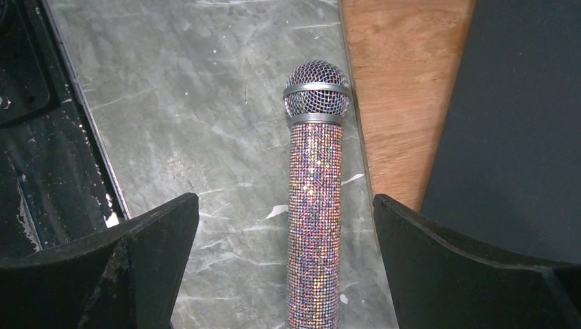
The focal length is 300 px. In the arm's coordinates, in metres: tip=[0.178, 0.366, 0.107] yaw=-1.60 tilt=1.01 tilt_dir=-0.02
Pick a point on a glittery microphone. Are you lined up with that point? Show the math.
Glittery microphone: at (315, 205)
Going straight down, the gripper lands at: (289, 201)
Offset right in the image: about 0.018 m
Offset up in the image: about -0.003 m
Image right, in the arm's axes = (cos(yaw), sin(yaw)) = (cos(-1.60), sin(-1.60)) = (-0.029, -1.000)
Image up, in the arm's axes = (-sin(yaw), cos(yaw)) = (1.000, -0.029)
Move = offset right * image right + offset up * image up = 0.018 * (-0.029, -1.000) + (-0.003) * (1.000, -0.029) = (-0.004, -0.018) m
Goal = tip + move = (0.178, 0.366) + (-0.004, -0.018) = (0.174, 0.348) m
Distance to move = sqrt((-0.004)^2 + (-0.018)^2) = 0.018 m
Lined up (within 0.02 m)? 0.018 < 0.02, so yes
